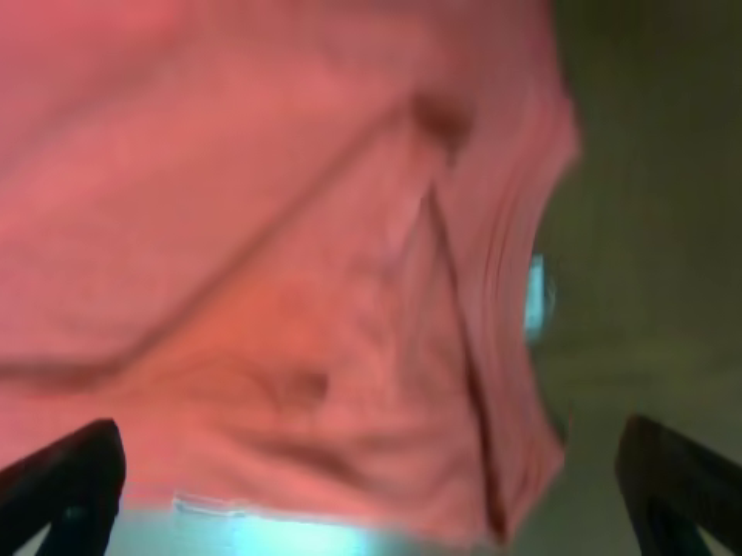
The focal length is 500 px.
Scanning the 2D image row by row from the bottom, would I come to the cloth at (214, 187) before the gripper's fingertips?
No.

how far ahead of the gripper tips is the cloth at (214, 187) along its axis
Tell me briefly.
To be level with the cloth at (214, 187), the gripper must still advance 19.3 cm.

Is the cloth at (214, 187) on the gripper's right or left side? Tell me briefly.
With respect to the fingers, the cloth at (214, 187) is located on the left.

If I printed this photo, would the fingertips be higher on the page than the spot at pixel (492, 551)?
Yes.

